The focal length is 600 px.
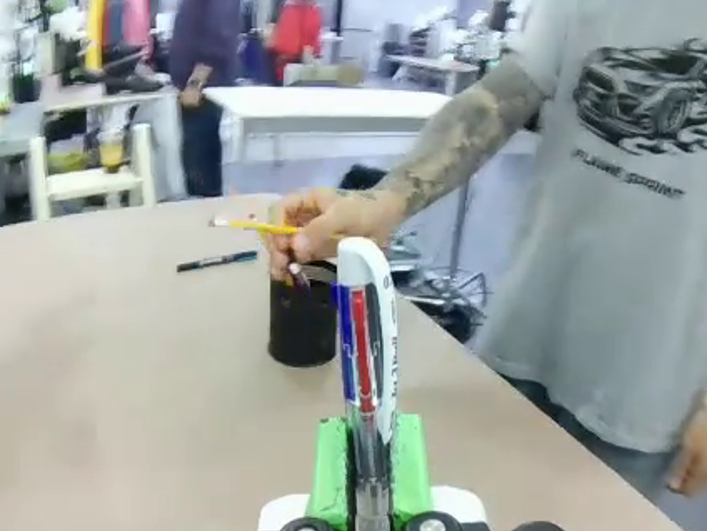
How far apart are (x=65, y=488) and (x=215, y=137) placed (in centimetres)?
249.7

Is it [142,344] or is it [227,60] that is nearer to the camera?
[142,344]

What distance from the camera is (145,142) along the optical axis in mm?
1944

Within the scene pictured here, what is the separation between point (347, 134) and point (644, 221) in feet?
5.58

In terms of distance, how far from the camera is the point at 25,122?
7.462ft

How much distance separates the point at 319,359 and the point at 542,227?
347mm

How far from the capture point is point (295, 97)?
96.79 inches

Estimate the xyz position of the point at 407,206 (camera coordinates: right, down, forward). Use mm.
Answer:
(58, -64, 647)

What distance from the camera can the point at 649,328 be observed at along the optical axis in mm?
671

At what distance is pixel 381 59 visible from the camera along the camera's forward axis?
6.26 metres

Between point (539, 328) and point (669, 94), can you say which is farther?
point (539, 328)

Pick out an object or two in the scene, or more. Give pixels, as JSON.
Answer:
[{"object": "upright white pen", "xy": [364, 333]}]

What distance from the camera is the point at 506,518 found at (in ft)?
1.52

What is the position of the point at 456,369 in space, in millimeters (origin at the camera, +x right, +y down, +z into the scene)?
(116, 117, 670)

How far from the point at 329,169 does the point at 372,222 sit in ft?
13.03

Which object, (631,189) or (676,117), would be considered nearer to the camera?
(676,117)

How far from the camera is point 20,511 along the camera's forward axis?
417 mm

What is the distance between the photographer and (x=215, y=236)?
3.198 feet
